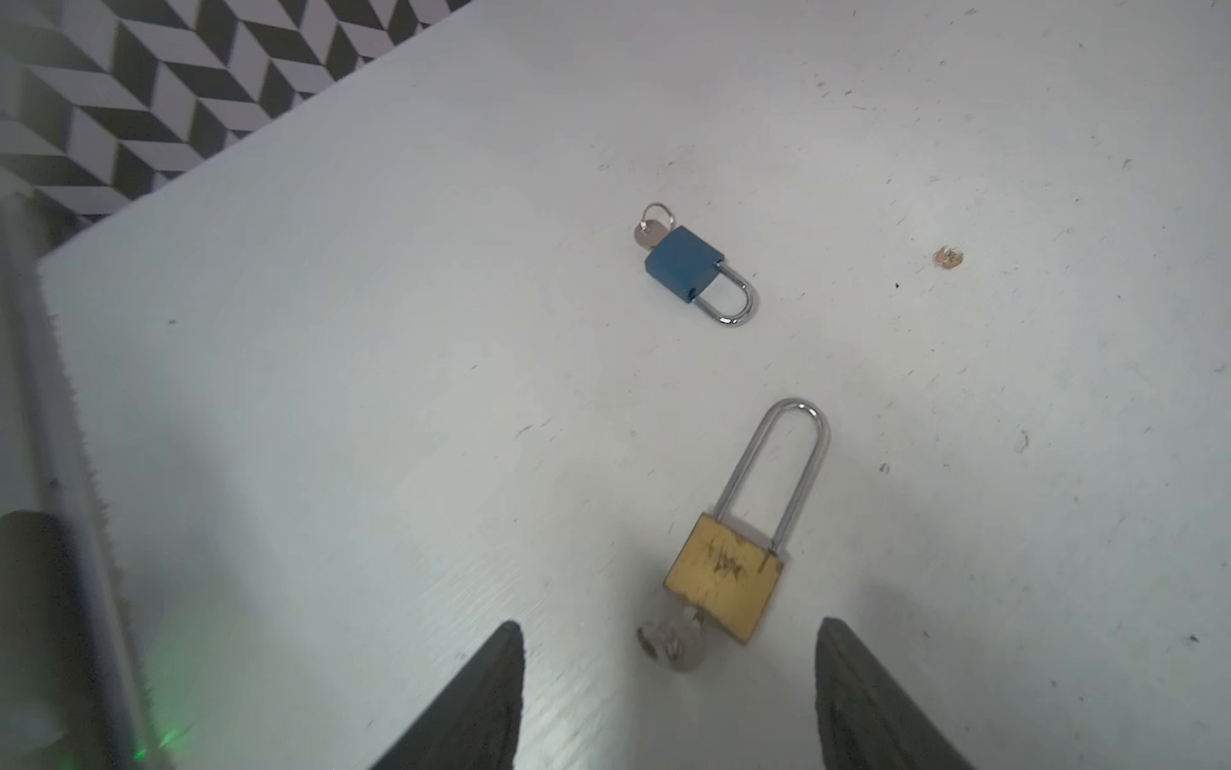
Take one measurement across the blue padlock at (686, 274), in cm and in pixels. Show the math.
Physical size ≈ 2.5 cm
Opposite edges: (672, 292), (710, 246)
Size in the image = √((710 - 672)² + (292 - 246)²) = 60 px
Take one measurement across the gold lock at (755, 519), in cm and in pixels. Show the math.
Physical size ≈ 7.9 cm
Opposite edges: (705, 612), (816, 407)
Size in the image = √((816 - 705)² + (612 - 407)²) = 233 px
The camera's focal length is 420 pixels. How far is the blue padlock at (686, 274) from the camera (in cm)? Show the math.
Distance from the camera = focal length × physical size / size in the image = 420 × 2.5 / 60 = 17.5 cm
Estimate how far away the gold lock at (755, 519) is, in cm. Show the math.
Distance from the camera = focal length × physical size / size in the image = 420 × 7.9 / 233 = 14.2 cm
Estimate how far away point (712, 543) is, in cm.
13.8
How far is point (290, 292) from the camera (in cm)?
21.5
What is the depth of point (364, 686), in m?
0.144
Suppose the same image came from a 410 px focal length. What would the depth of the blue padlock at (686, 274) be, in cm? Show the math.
Distance from the camera = focal length × physical size / size in the image = 410 × 2.5 / 60 = 17.1 cm
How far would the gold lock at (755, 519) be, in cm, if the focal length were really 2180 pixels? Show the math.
Distance from the camera = focal length × physical size / size in the image = 2180 × 7.9 / 233 = 73.9 cm
